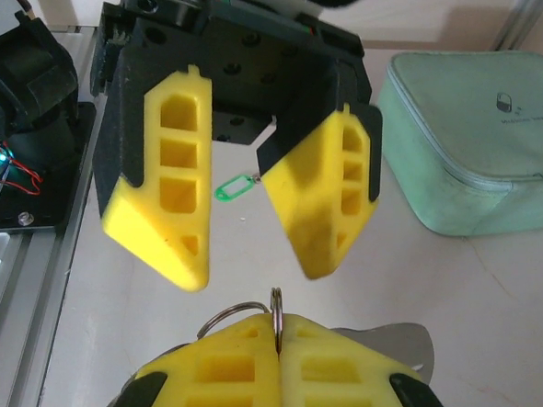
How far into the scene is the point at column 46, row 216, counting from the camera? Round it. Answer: I'd say 35 cm.
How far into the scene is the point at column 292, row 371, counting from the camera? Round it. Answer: I'd say 6 cm.
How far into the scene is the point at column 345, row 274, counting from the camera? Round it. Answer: I'd say 36 cm.
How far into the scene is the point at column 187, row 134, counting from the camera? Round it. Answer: I'd say 10 cm.
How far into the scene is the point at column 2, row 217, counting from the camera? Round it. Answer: I'd say 35 cm.
